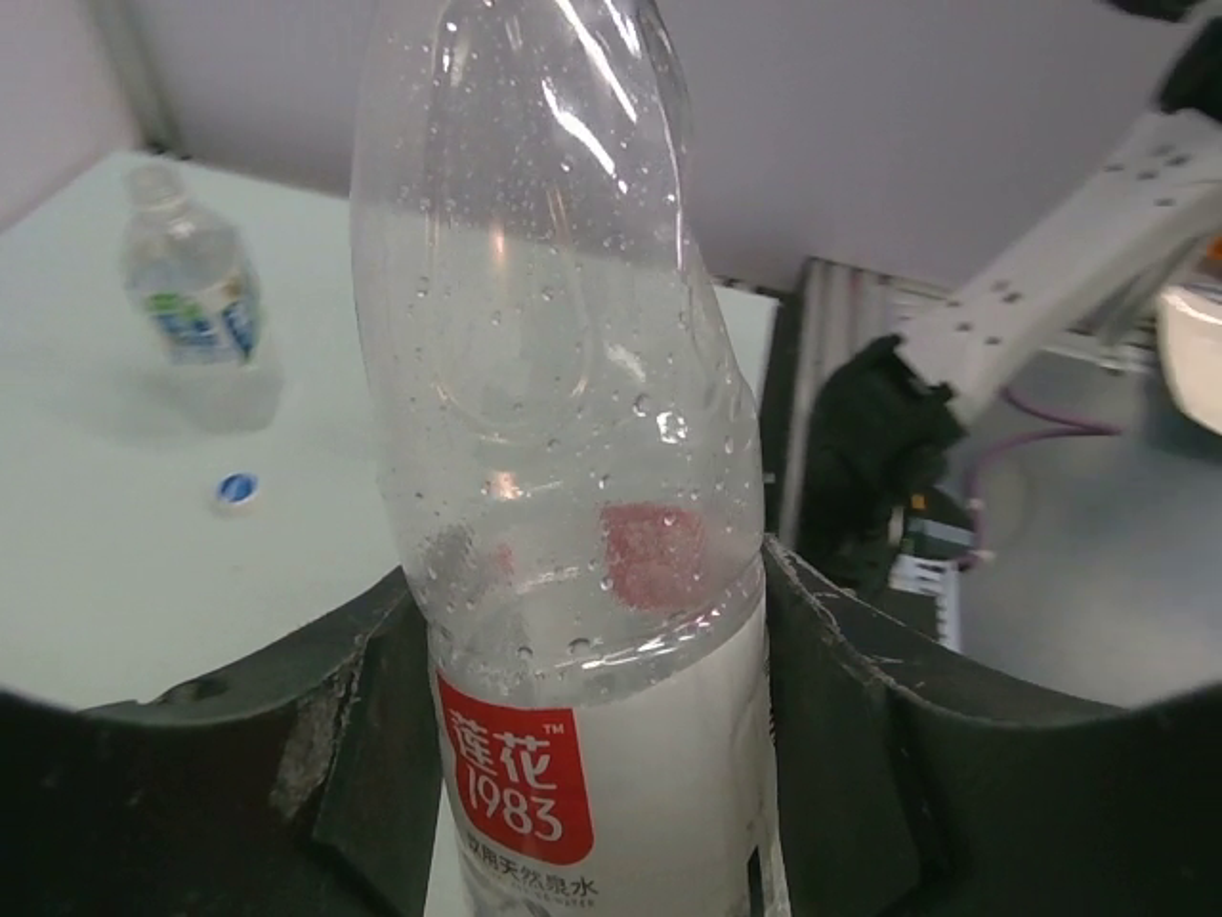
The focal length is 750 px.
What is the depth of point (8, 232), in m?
0.679
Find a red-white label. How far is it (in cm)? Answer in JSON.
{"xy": [520, 782], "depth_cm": 10.2}
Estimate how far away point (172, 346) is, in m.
0.498
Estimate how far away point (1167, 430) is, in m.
0.668
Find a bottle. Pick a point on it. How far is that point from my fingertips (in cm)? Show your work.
Where the fingertips would meet: pixel (608, 552), depth ≈ 14.9 cm
Bottle: pixel (188, 272), depth ≈ 46.4 cm
Forward = object depth - fingertip depth = 46.4 - 14.9 = 31.5 cm
Right of the fingertips ≈ -26.8 cm
Down from the fingertips ≈ -13.8 cm
Distance = √(forward² + right² + down²) = √(31.5² + (-26.8)² + (-13.8)²) = 43.6 cm
